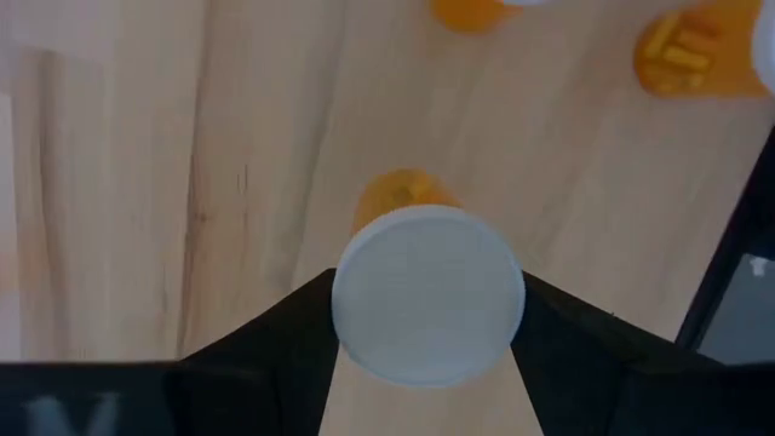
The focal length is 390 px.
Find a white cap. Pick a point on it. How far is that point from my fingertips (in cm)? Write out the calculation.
Where the fingertips would meet: pixel (426, 290), depth: about 11.0 cm
White cap: pixel (429, 292), depth: about 8.7 cm
Forward = object depth - fingertip depth = 8.7 - 11.0 = -2.3 cm
Right of the fingertips: about -0.1 cm
Down from the fingertips: about -0.3 cm
Straight-line distance = sqrt(forward^2 + right^2 + down^2) = sqrt((-2.3)^2 + (-0.1)^2 + (-0.3)^2) = 2.3 cm
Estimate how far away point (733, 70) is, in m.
0.144
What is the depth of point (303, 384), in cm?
7.2
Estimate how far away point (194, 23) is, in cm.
20.2
